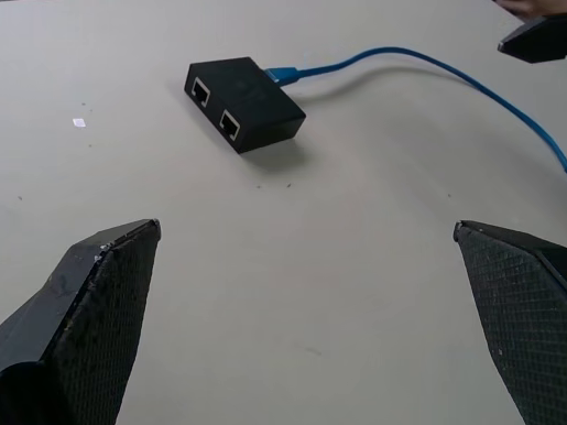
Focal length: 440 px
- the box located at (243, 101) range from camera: 23.5cm
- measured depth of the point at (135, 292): 8.4cm
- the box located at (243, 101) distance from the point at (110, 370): 18.5cm
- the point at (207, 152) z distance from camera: 22.5cm
